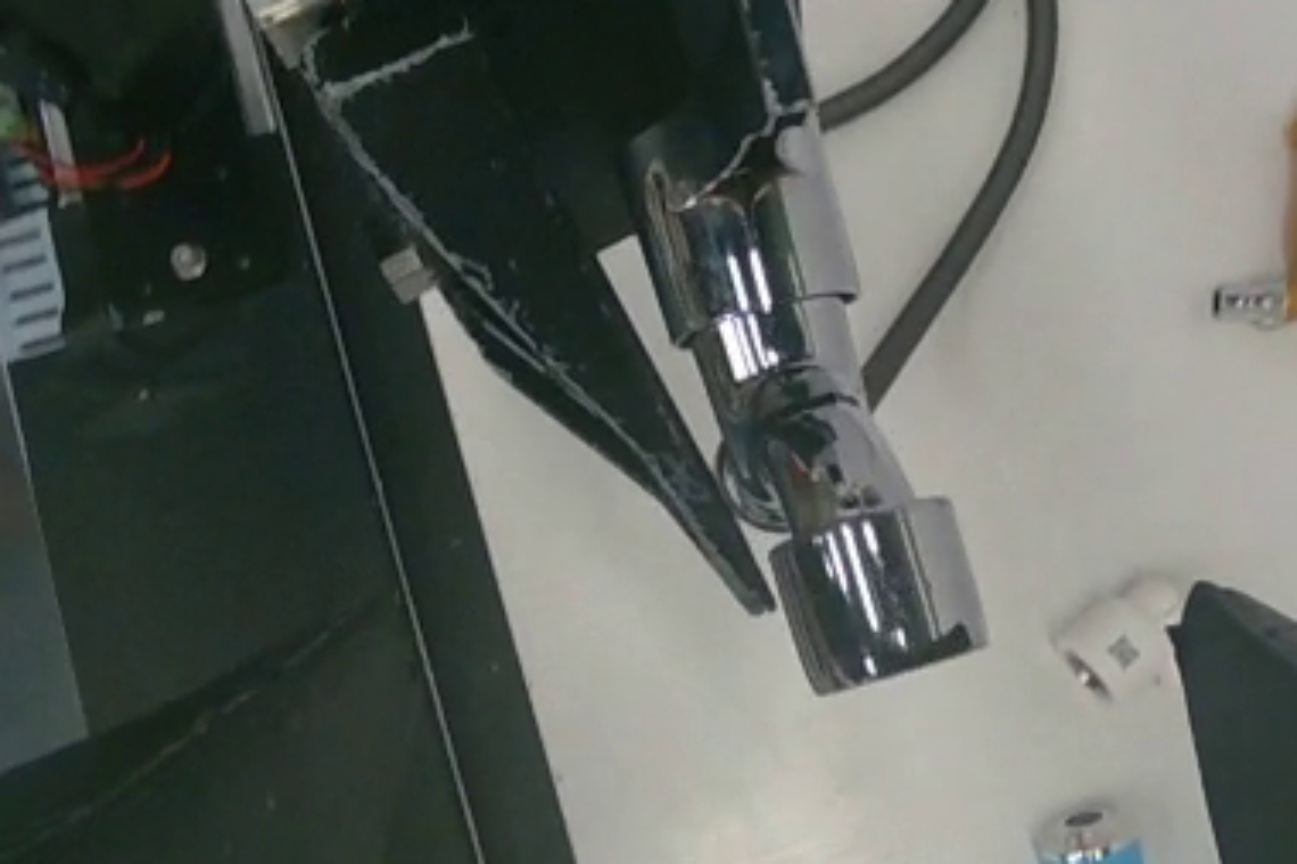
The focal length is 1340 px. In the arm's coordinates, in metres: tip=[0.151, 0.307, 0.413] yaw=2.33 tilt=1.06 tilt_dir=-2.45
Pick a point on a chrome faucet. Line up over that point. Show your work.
Chrome faucet: pixel (742, 220)
Where the gripper would land: (795, 614)
Error right in the image ≈ -0.004 m
Error up in the image ≈ 0.060 m
Image right, in the arm's axes = (cos(yaw), sin(yaw)) = (cos(2.33), sin(2.33)) = (-0.688, 0.725)
Image up, in the arm's axes = (-sin(yaw), cos(yaw)) = (-0.725, -0.688)
Move = error right × image right + error up × image up = -0.004 × (-0.688, 0.725) + 0.060 × (-0.725, -0.688) = (-0.041, -0.044) m
Goal = tip + move = (0.151, 0.307) + (-0.041, -0.044) = (0.110, 0.263) m
Distance to move = √((-0.041)² + (-0.044)²) = 0.060 m
Lined up before the move (within 0.02 m)? 0.060 ≥ 0.02, so no
